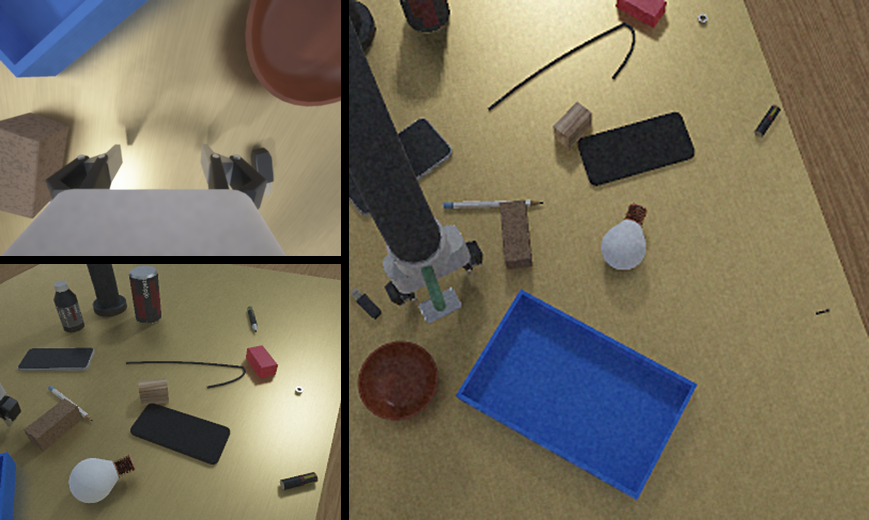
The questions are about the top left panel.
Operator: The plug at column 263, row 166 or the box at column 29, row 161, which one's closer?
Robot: the box
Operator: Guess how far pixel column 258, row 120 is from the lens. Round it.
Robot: 13 centimetres
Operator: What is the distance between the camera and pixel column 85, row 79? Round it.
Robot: 12 centimetres
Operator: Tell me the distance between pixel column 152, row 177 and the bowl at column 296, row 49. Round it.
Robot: 16 centimetres
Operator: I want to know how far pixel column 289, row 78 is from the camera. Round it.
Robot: 11 centimetres
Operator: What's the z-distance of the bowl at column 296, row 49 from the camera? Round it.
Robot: 11 centimetres
